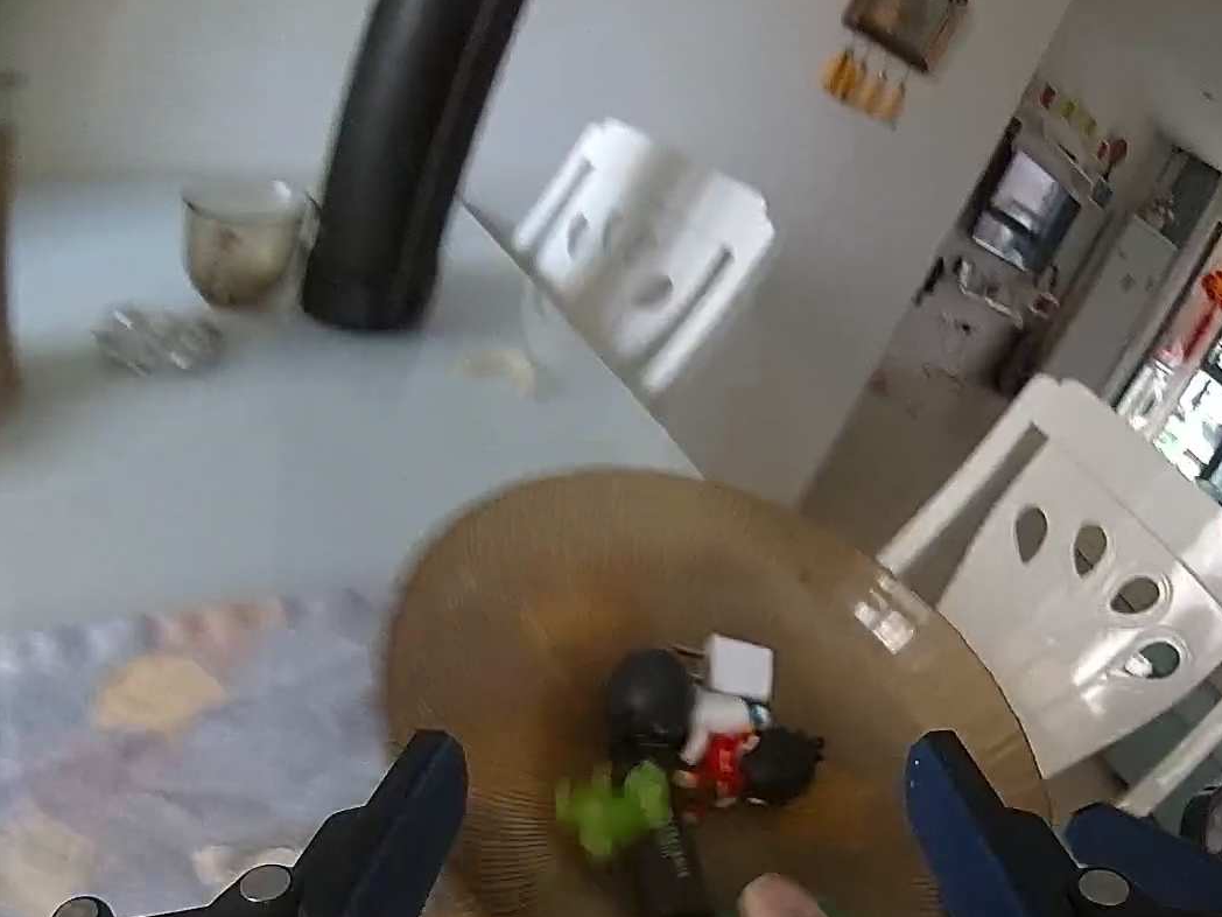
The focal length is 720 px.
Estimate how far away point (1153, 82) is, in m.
2.940
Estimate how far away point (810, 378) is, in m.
1.572
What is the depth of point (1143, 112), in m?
3.382
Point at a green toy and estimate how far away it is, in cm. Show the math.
Position in the image: (612, 817)
Edge pixels: (574, 829), (664, 772)
Apparent size = sqrt((664 - 574)^2 + (829 - 772)^2) = 107 px
Actual size ≈ 3.9 cm
Depth = focal length * actual size / apparent size = 720 * 3.9 / 107 = 26.2 cm
